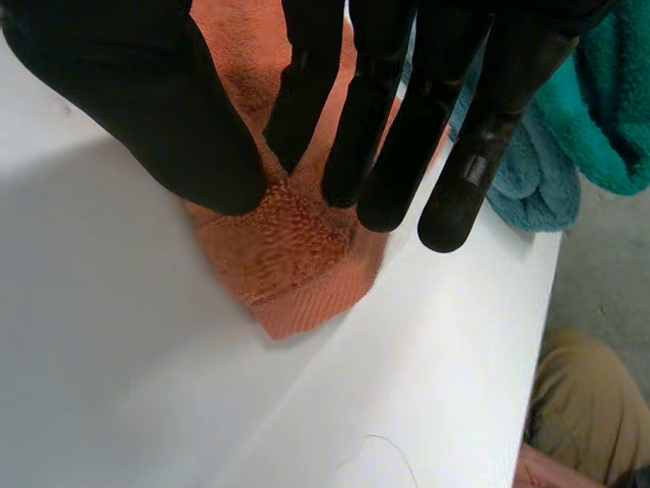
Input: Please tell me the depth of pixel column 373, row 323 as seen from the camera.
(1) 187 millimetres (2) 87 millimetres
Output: 1
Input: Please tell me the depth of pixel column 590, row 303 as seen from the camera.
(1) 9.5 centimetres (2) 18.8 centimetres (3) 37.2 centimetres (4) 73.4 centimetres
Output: 4
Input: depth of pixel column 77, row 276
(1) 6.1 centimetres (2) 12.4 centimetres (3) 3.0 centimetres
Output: 2
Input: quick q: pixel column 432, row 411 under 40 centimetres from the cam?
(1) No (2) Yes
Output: 2
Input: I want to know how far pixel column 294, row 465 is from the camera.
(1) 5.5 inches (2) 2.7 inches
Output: 1
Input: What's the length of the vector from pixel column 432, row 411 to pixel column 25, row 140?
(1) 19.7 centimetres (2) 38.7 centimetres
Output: 1
